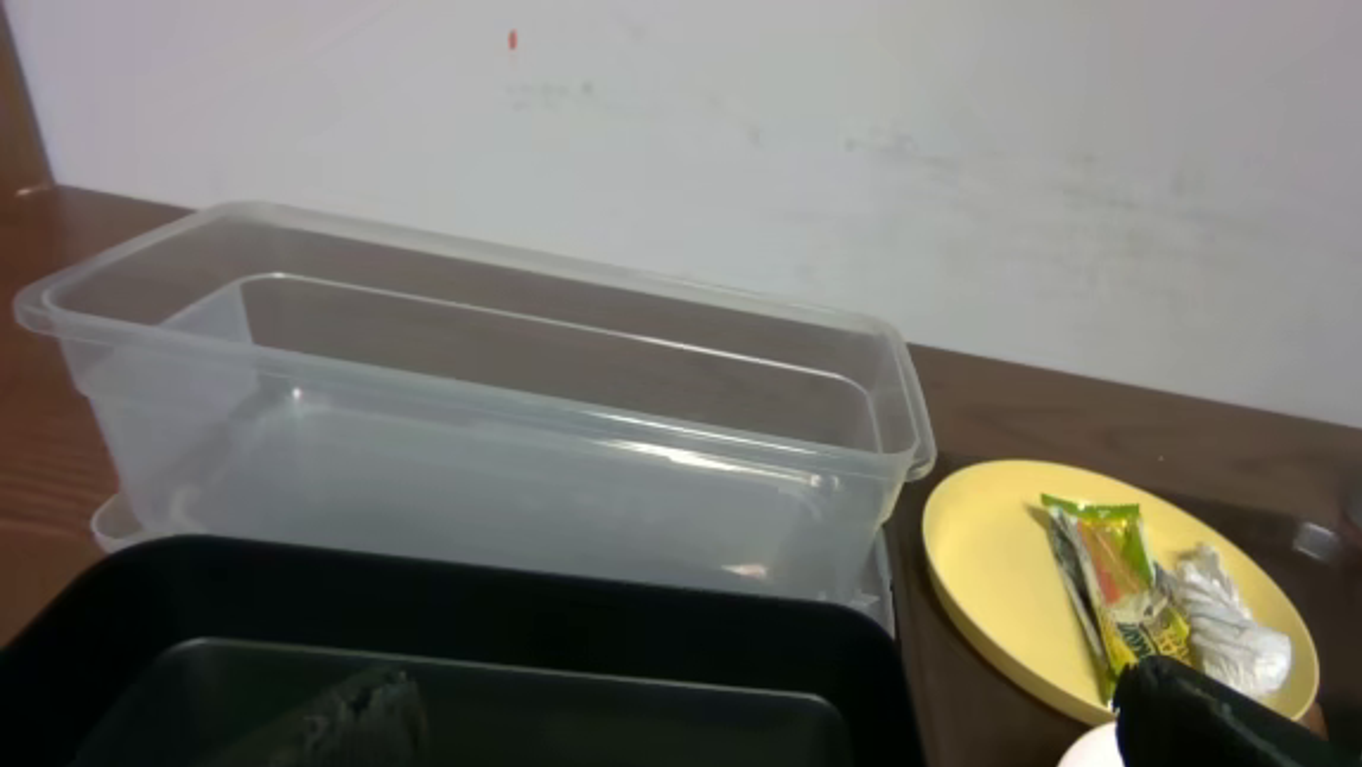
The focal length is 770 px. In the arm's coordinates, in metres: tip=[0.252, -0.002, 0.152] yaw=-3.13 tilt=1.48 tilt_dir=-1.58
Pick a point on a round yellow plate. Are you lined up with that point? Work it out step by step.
Round yellow plate: pixel (993, 571)
Where the gripper would land if lowered straight down: below the image
Gap right in the image ≈ 0.147 m
Gap up in the image ≈ 0.224 m
Image right, in the arm's axes = (cos(yaw), sin(yaw)) = (cos(-3.13), sin(-3.13)) = (-1.000, -0.012)
Image up, in the arm's axes = (-sin(yaw), cos(yaw)) = (0.012, -1.000)
Move = gap right · image right + gap up · image up = 0.147 · (-1.000, -0.012) + 0.224 · (0.012, -1.000) = (-0.144, -0.226) m
Goal = tip + move = (0.252, -0.002) + (-0.144, -0.226) = (0.108, -0.228) m
Distance to move = √((-0.144)² + (-0.226)²) = 0.268 m
Lined up (within 0.02 m)? 0.268 ≥ 0.02, so no
